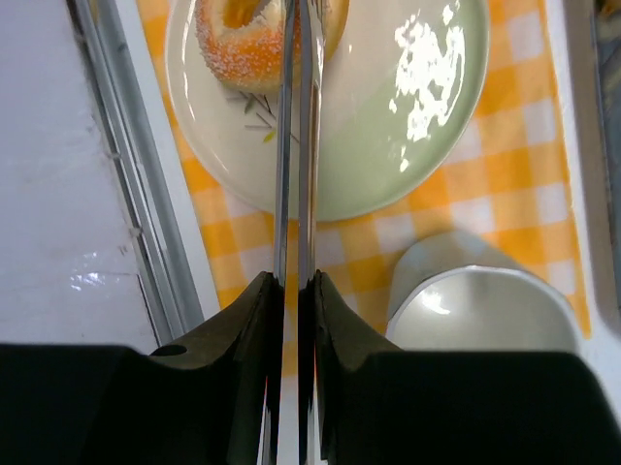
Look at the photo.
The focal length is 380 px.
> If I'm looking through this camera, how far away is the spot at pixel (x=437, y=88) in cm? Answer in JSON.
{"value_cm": 23.8}
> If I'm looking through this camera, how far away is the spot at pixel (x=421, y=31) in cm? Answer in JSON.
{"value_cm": 23.4}
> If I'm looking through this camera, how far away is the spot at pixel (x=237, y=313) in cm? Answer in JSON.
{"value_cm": 9.9}
